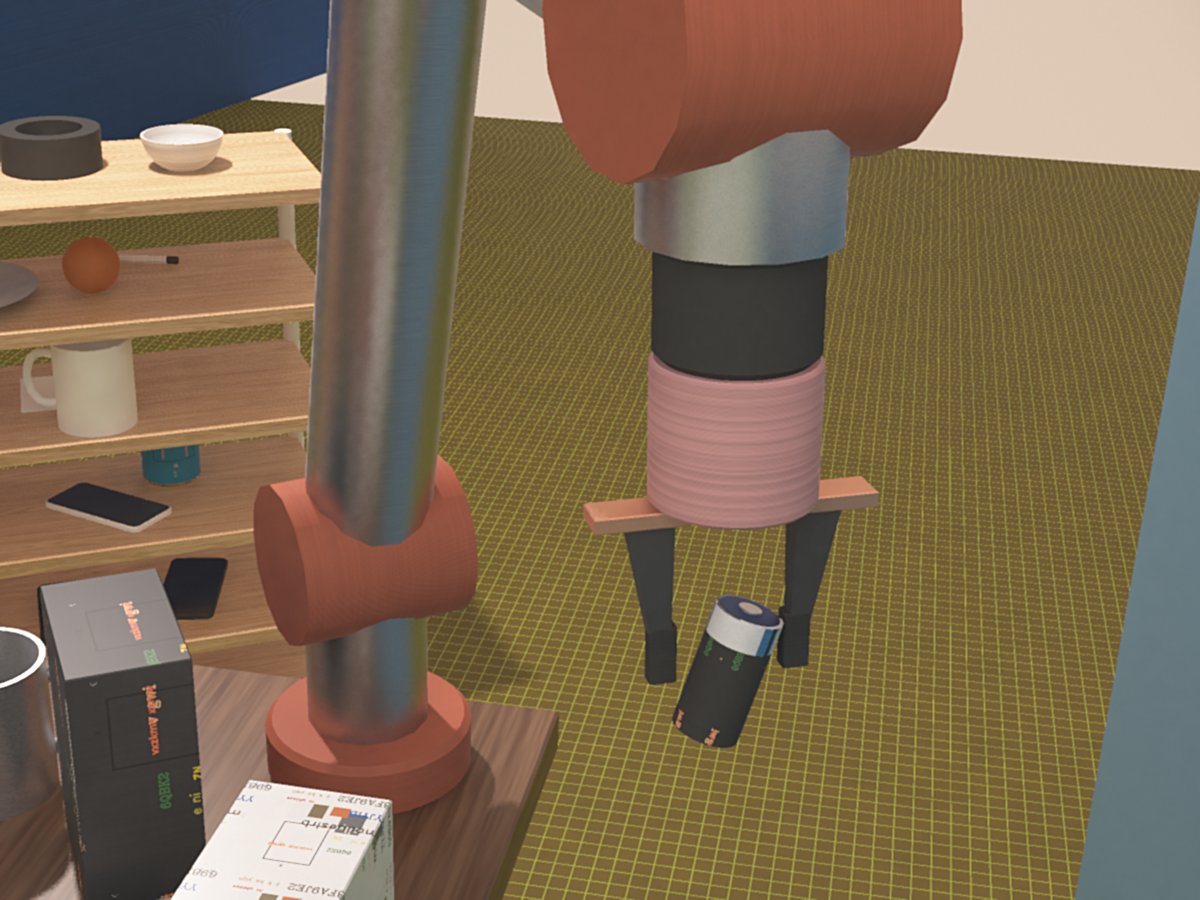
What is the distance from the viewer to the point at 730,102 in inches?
20.07

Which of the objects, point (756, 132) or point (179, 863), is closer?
point (756, 132)

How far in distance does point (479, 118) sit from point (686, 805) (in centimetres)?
360.4

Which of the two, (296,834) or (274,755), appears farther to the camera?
(274,755)

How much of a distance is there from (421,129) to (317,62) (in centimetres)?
527.9

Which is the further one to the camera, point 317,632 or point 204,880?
point 317,632

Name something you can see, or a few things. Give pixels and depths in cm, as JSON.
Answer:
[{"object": "box", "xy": [125, 734], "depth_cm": 85.1}]

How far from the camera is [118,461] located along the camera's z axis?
7.579ft

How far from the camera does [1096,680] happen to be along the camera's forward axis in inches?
96.80

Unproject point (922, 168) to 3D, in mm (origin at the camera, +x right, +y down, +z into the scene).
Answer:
(933, -814, 5022)

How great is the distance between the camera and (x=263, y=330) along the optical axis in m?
3.64

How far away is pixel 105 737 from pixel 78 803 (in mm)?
38

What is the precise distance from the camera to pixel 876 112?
1.775ft

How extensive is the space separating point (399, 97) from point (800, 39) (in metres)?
0.31

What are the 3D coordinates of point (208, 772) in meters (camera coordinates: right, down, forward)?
(-0.231, 0.191, 1.026)

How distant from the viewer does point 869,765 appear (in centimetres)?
224.8

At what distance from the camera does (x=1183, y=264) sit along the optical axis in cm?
425.9

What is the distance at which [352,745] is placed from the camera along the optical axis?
99.4 centimetres
